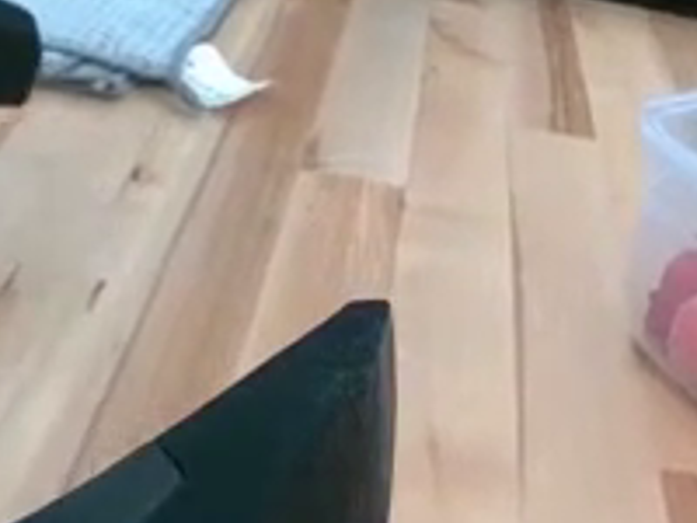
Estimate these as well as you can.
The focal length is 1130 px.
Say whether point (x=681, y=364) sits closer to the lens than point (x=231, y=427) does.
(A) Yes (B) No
B
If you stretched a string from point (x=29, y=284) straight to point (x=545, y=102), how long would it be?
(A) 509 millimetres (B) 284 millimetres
B
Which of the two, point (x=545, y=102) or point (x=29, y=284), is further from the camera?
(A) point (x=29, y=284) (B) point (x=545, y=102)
B
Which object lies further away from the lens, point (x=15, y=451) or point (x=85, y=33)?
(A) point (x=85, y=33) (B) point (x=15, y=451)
A
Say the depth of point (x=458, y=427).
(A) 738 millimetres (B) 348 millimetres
B
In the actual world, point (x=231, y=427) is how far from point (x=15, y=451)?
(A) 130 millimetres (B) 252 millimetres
B
